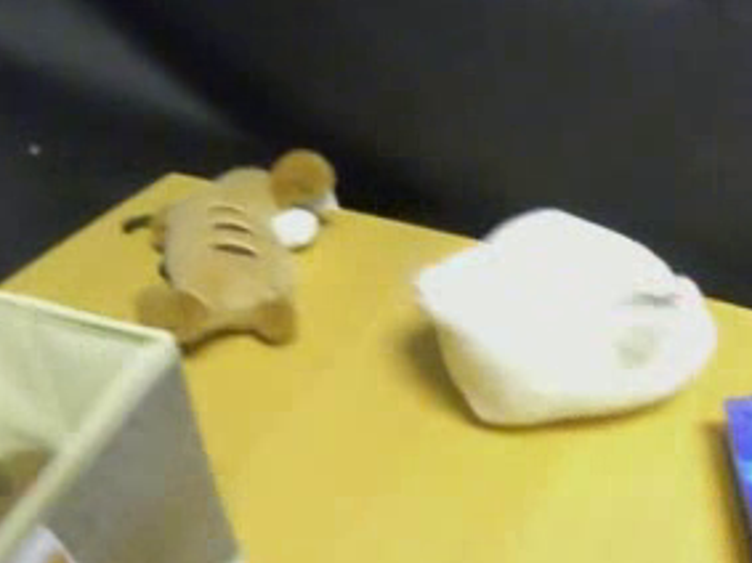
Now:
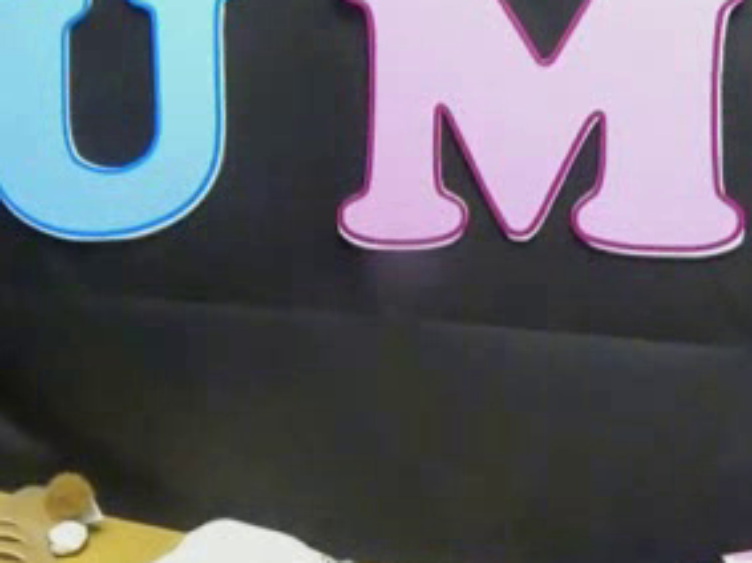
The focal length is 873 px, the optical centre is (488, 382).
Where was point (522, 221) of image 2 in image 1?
out of view
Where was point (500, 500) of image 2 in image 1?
out of view
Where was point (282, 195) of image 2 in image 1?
out of view
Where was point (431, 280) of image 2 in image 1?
out of view
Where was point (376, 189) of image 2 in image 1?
out of view
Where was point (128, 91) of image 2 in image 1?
out of view
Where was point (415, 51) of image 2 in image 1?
out of view
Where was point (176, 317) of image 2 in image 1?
out of view
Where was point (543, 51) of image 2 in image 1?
out of view
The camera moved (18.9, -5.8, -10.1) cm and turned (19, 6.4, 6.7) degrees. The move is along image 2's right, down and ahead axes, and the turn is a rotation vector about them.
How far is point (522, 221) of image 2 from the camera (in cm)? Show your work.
Match in image 1: out of view, so can't triangulate
Depth ≈ 77.0 cm
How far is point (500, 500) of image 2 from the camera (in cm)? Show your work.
Match in image 1: out of view, so can't triangulate
Depth ≈ 87.3 cm
